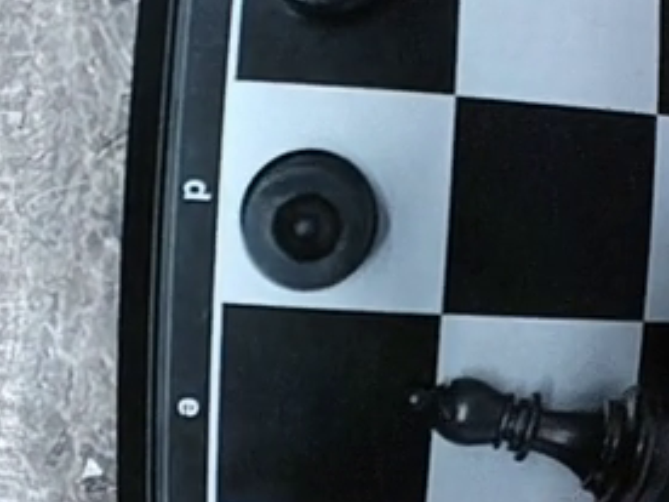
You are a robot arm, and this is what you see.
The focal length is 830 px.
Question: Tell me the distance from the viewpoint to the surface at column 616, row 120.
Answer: about 0.118 meters

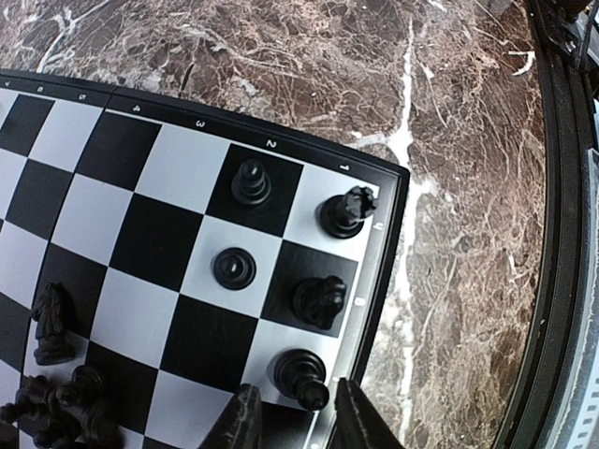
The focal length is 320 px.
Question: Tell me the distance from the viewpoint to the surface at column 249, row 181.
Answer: about 0.110 meters

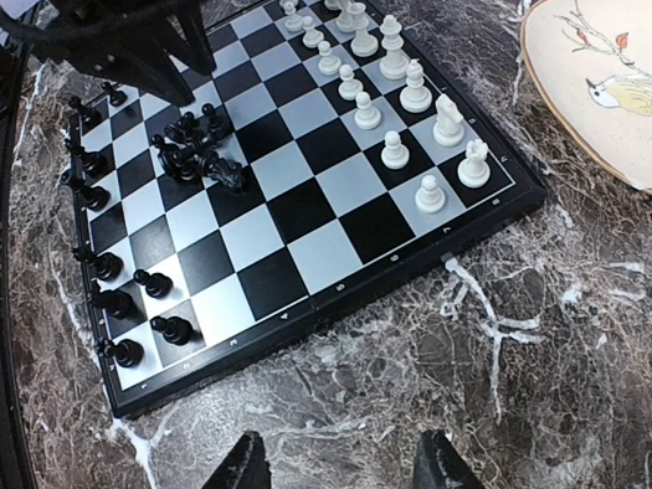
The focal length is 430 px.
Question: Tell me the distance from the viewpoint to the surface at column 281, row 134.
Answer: about 0.266 meters

